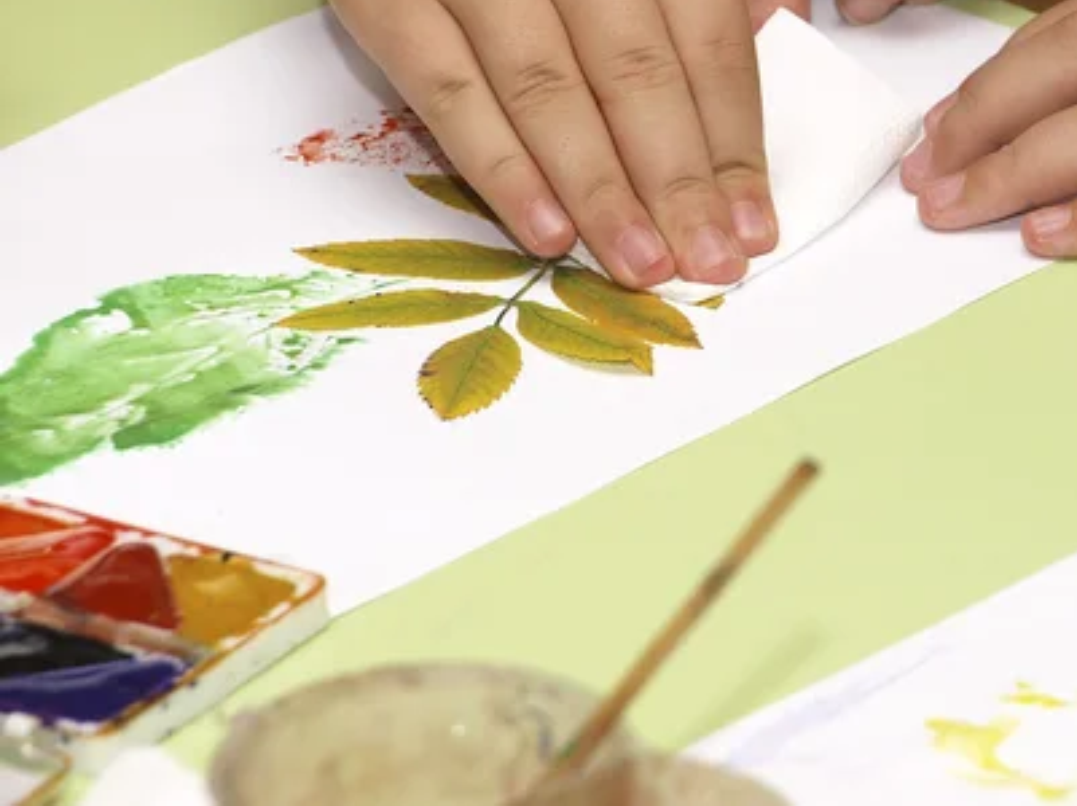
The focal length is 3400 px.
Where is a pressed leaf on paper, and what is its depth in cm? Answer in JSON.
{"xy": [423, 259], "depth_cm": 82.7}
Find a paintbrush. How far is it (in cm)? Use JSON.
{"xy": [680, 624], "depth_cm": 58.6}
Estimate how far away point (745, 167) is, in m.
0.84
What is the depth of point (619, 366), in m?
0.78
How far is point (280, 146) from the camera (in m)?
0.88
